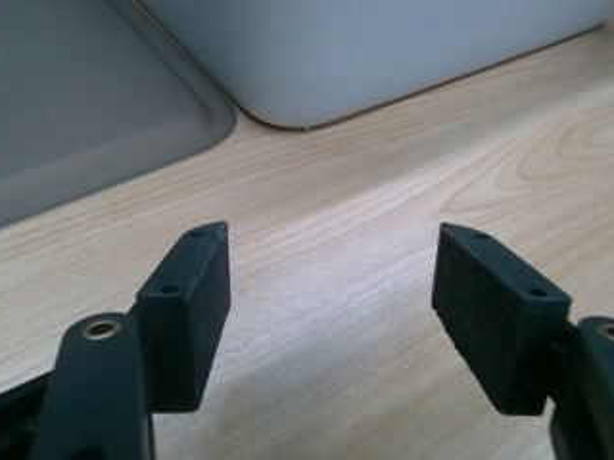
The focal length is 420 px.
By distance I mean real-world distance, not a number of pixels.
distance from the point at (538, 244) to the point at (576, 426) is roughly 4.5 inches
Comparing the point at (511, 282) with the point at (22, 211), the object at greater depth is the point at (22, 211).
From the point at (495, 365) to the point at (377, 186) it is 4.3 inches.
